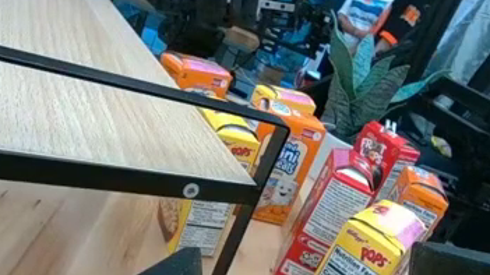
Query: Which side border of the image, right or left, has more space between it and the red box @ [339, 197]?
Result: left
Query: Turning the image 90 degrees clockwise, in which half would the red box @ [339, 197] land, bottom or top?
Result: bottom
